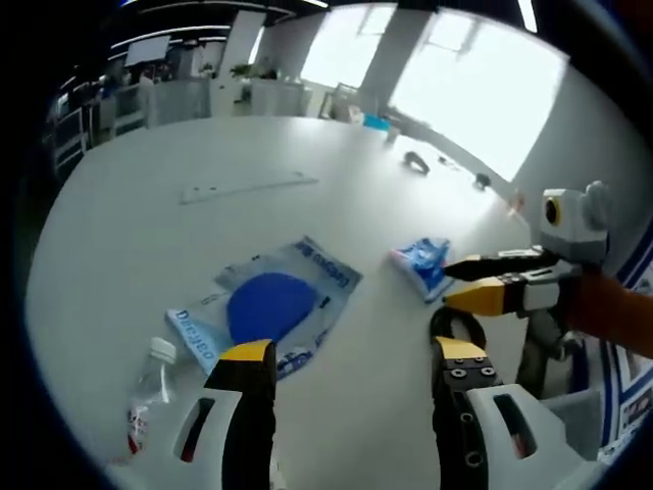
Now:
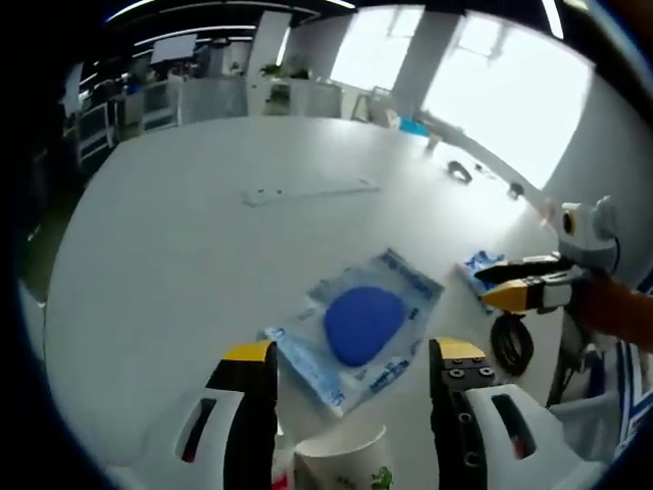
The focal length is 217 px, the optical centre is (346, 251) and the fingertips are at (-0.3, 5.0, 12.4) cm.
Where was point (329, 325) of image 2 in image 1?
[231, 310]
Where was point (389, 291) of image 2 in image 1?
[299, 279]
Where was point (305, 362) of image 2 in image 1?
[202, 343]
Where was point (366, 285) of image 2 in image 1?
[274, 272]
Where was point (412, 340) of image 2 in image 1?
[319, 330]
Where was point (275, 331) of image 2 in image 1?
[179, 313]
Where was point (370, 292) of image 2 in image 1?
[277, 279]
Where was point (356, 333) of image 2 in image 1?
[258, 319]
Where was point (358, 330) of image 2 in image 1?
[258, 316]
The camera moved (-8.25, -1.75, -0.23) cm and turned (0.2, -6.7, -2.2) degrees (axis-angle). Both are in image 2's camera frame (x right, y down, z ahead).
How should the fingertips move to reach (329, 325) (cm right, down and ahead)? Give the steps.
Same point in image 1: (231, 310)
Lens distortion: too large to triangulate
Depth by eye ~ 21.2 cm
Right of the camera ~ -1.8 cm
Down from the camera ~ 7.6 cm
Offset = (right, down, depth) - fingertips = (-1.8, 7.6, 21.2) - (-0.3, 5.0, 12.4) = (-1.5, 2.6, 8.8) cm
Between the fingers? no
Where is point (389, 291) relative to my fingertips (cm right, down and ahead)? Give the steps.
Same point in image 1: (299, 279)
Lens distortion: small
Corrected for the turn = (299, 279) rotated by (-0.2, 6.7, 2.2) degrees = (324, 278)
Parallax in x = 324 - 389 = -65 px
Pixels from centre = 324 - 346 = -22 px
Depth = (focal length * move right - pixels from centre * move ahead) / parallax = (217 * (-8.25) - (-22) * (-0.23)) / (-65) = (-1790.25 - 5.06) / (-65) = -1795.31 / (-65) = 27.6 cm
Right of the camera ~ 5.6 cm
Down from the camera ~ 5.3 cm
Offset = (right, down, depth) - fingertips = (5.6, 5.3, 27.6) - (-0.3, 5.0, 12.4) = (5.9, 0.3, 15.2) cm
Between the fingers? no
